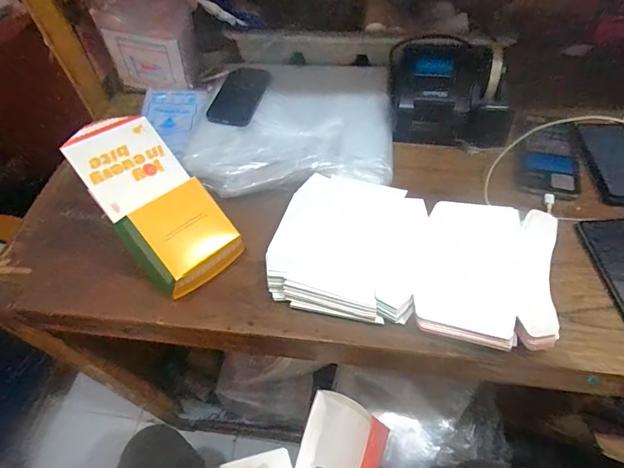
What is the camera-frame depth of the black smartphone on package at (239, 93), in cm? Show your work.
Edge pixels: (252, 67), (223, 124)
Physical span across the view: about 11.2 cm
Span in pixels = sqrt((252 - 223)^2 + (124 - 67)^2) = 64 px
Focal length: about 390 px
Distance from the camera = focal length * physical span / span in pixels = 390 * 11.2 / 64 = 68.2 cm
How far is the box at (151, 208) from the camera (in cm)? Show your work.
Edge pixels: (91, 123), (211, 280)
Physical span across the view: about 24.3 cm
Span in pixels = sqrt((211 - 91)^2 + (280 - 123)^2) = 198 px
Distance from the camera = focal length * physical span / span in pixels = 390 * 24.3 / 198 = 47.9 cm
